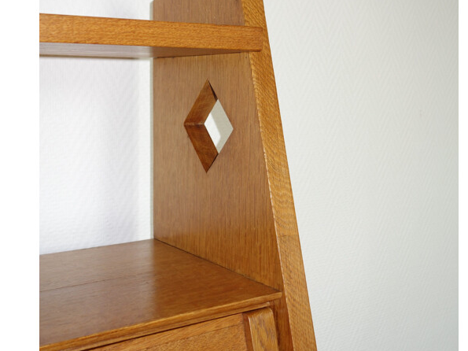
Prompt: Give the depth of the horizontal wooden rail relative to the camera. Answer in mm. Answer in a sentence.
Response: In camera coordinates, the horizontal wooden rail has a depth of 811 millimetres.

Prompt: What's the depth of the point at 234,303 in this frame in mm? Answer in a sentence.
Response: The estimated depth of the point at 234,303 from the camera is 847 millimetres.

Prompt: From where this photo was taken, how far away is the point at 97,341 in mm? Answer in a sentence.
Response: The depth of the point at 97,341 is 782 millimetres.

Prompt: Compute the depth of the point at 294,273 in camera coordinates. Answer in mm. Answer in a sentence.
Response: In this image, the depth of the point at 294,273 is roughly 876 millimetres.

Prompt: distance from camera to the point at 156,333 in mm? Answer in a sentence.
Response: The point at 156,333 appears at a camera distance of 814 millimetres.

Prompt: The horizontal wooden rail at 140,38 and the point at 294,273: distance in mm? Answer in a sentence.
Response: The direct distance between the horizontal wooden rail at 140,38 and the point at 294,273 works out to 290 millimetres.

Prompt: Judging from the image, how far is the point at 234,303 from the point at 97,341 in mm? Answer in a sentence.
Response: The segment joining the point at 234,303 and the point at 97,341 has a length of 143 millimetres.

